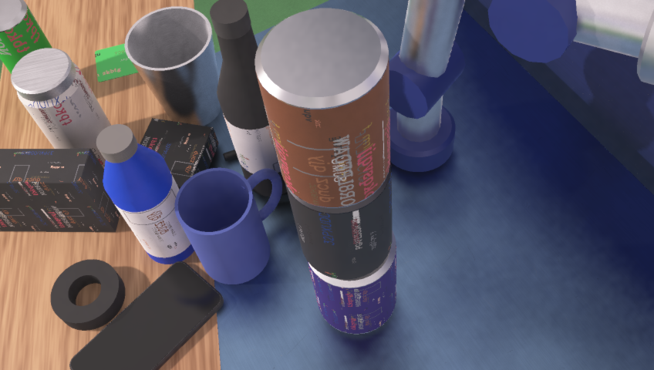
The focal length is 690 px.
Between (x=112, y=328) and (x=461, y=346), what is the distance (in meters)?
0.32

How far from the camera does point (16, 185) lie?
64.4 centimetres

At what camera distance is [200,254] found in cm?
63.2

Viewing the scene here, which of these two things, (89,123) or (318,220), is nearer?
(318,220)

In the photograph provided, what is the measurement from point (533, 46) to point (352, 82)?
161 mm

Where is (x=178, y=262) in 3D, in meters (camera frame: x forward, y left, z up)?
(0.679, 0.146, -0.076)

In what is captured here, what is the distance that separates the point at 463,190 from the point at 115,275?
1.162 ft

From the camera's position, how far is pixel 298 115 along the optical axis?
1.211 feet

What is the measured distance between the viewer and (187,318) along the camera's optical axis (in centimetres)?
64.6

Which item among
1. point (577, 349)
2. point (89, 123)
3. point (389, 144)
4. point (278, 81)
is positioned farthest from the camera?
point (89, 123)

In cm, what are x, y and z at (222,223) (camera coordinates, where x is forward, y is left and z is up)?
(69.6, 10.5, -3.8)

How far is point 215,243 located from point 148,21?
0.894ft

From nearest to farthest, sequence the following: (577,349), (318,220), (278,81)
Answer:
(278,81), (318,220), (577,349)

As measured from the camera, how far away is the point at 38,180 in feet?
2.09

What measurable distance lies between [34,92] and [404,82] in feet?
1.12

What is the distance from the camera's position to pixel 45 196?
25.89 inches

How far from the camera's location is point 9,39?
0.71 m

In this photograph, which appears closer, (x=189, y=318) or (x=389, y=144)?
(x=389, y=144)

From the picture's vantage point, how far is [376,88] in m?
0.37

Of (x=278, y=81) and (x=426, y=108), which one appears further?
(x=426, y=108)

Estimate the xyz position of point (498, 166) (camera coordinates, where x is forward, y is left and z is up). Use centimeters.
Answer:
(71.8, -17.8, 2.0)

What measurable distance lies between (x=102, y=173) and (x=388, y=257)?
0.31 metres

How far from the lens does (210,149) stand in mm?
744
